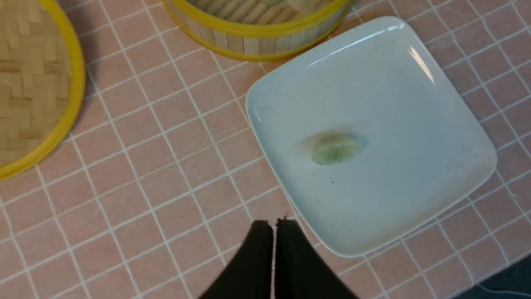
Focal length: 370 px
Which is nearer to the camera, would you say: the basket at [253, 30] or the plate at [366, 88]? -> basket
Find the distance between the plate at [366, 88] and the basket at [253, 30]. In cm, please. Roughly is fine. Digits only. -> 16
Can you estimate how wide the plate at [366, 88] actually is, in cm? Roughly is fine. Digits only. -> 24
